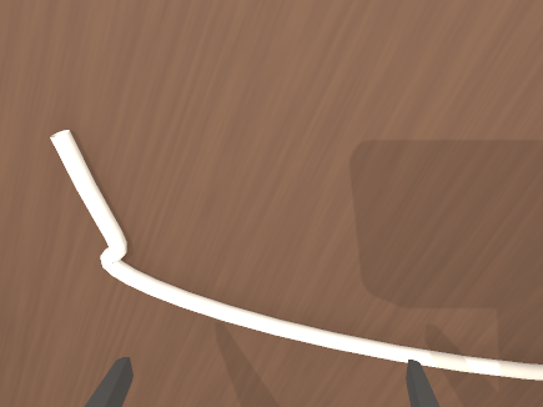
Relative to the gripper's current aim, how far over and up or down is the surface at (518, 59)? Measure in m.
Right: 0.065 meters, up: 0.066 meters
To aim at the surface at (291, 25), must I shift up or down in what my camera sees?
Up
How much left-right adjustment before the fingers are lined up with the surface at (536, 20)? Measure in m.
Right: 0.068 meters
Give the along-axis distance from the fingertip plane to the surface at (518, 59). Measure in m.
~0.043 meters
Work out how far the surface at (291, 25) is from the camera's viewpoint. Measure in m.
~0.124 meters
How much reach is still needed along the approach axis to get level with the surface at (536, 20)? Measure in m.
~0.043 meters
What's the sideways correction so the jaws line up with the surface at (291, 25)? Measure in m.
Right: 0.005 meters
